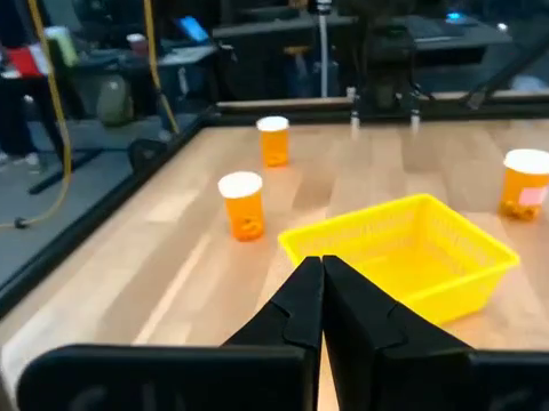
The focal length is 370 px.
Report the depth value at pixel 122,215. In cm, please.

49 cm

What's the z-distance of pixel 24,51 from the camera? In cm, please.

225 cm

Which is the more faraway one, pixel 235,225 or pixel 388,151?

Pixel 388,151

From where this photo was taken, how far away is pixel 47,202? In cm, please.

263 cm

Range to pixel 68,214? In cm, please.

245 cm

